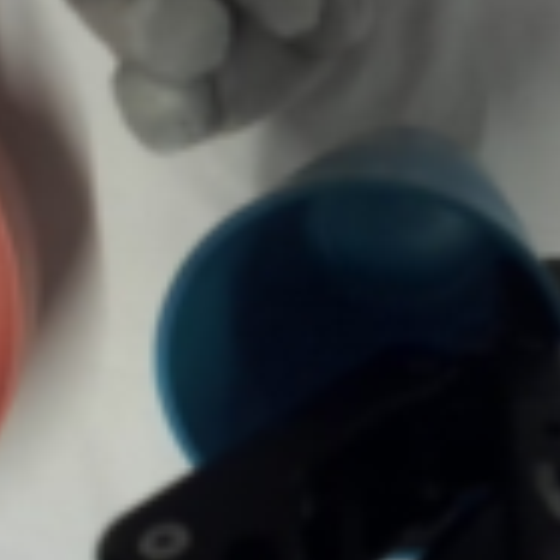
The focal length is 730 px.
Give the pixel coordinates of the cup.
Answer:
(328, 310)

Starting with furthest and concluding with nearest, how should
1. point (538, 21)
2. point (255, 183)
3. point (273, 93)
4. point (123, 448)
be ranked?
1. point (123, 448)
2. point (255, 183)
3. point (538, 21)
4. point (273, 93)

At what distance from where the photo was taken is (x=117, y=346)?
10.92 inches

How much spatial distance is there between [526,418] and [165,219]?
18.7 cm

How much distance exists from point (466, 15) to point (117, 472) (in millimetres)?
208

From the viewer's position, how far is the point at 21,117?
9.94 inches

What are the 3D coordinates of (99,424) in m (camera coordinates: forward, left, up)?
(0.288, 0.063, -0.051)

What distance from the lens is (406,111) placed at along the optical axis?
0.783ft

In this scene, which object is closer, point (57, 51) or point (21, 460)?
point (57, 51)

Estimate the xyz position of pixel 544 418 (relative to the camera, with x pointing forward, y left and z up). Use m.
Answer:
(0.090, -0.033, -0.018)

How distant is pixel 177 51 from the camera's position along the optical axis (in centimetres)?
17.3

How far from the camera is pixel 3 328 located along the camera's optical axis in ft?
0.862

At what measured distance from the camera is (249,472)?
9.6 centimetres

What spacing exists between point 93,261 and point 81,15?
10.1 centimetres

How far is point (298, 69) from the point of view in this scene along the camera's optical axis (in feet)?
0.626

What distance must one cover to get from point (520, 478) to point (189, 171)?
0.191 m

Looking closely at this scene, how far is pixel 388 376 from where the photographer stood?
0.368 feet

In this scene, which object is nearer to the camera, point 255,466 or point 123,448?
point 255,466
